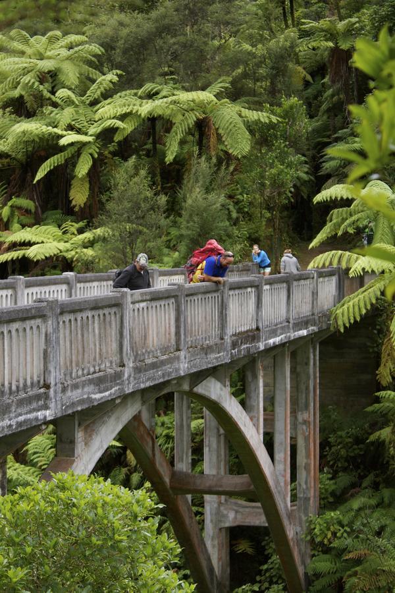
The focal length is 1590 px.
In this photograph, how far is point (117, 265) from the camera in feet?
120

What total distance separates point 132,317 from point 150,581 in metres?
5.77

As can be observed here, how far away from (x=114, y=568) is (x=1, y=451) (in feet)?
7.86

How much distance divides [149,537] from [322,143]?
163 feet

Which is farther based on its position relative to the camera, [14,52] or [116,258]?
[14,52]

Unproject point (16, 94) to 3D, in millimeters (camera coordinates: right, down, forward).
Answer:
(-5637, -6294, 49624)

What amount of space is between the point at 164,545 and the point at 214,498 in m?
21.5

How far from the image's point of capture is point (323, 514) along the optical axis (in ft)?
103

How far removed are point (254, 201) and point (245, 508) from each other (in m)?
18.2

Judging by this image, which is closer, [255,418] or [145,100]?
[255,418]

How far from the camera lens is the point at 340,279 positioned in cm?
3143

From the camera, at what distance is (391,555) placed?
87.3ft

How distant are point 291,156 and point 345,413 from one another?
11.7 m

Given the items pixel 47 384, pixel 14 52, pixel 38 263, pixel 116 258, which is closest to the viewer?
pixel 47 384

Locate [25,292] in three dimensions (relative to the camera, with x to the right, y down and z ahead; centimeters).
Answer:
(-220, -5, 2036)

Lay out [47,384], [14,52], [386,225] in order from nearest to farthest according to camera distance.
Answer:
[47,384] < [386,225] < [14,52]

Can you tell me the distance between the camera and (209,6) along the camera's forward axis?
53.7 m

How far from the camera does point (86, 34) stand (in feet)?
189

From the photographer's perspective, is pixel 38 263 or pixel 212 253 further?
pixel 38 263

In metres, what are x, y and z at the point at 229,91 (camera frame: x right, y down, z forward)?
(1.04, -6.69, 51.93)

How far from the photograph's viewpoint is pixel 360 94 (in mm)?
54737

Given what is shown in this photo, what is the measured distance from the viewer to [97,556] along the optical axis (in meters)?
8.88

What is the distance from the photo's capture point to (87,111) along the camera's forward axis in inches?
1924
